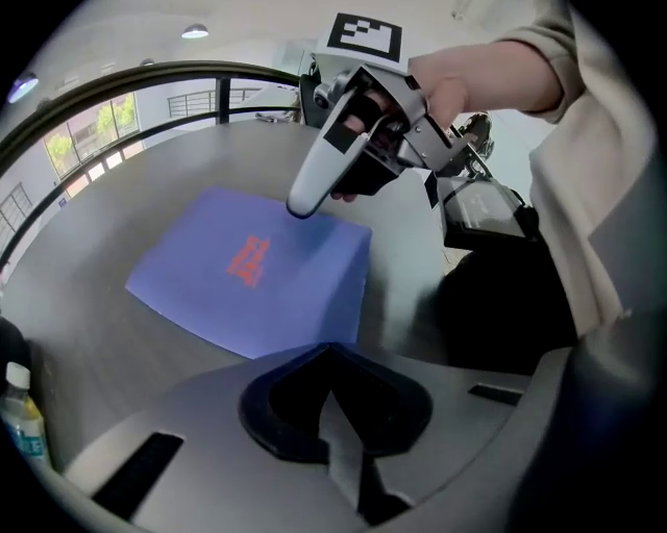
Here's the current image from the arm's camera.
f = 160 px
Is the point at <282, 153> farther from the camera than the point at <400, 351>, or is it the other way around?
the point at <282, 153>
is the point at <315, 126> more distant from the lens than the point at <390, 318>
Answer yes or no.
yes
Camera-to-point at <350, 129> range? Roughly is fine. Spell it out.
three inches
Could you estimate how far the point at <376, 137> is from the camera? Roughly is fine. Spell it out.
five inches
